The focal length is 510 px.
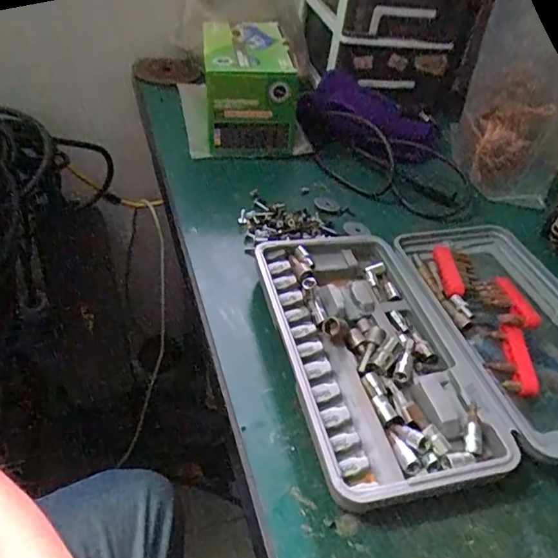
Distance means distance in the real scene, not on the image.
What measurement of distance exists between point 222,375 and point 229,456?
2.551ft

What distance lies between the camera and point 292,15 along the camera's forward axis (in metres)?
0.757

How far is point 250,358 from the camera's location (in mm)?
395

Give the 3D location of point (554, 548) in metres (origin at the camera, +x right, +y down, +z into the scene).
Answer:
(0.169, 0.165, 0.316)

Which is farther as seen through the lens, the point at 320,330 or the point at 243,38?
the point at 243,38

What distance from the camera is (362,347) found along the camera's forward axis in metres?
0.391

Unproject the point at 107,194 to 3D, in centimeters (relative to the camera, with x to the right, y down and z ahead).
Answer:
(-30.1, -14.9, 90.5)

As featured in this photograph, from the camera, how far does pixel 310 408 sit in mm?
328

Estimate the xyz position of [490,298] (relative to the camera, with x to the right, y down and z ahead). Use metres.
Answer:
(0.178, 0.016, 0.431)

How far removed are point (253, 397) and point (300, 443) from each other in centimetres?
4.8

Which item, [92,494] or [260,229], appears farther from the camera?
[92,494]

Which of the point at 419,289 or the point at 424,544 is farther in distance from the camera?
the point at 419,289

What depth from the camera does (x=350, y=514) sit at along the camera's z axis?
0.312 m

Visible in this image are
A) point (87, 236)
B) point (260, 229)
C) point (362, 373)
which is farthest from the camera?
point (87, 236)

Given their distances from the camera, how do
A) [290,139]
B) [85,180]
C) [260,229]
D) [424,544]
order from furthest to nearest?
1. [85,180]
2. [290,139]
3. [260,229]
4. [424,544]

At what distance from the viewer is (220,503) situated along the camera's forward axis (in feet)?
3.492

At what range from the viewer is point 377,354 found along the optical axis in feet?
1.240

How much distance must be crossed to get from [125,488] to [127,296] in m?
0.662

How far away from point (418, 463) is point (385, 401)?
4.9 cm

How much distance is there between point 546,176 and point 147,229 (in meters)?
0.699

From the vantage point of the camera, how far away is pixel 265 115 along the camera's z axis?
0.598m

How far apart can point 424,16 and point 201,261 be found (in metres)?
0.523

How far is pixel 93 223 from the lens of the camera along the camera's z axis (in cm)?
96.3
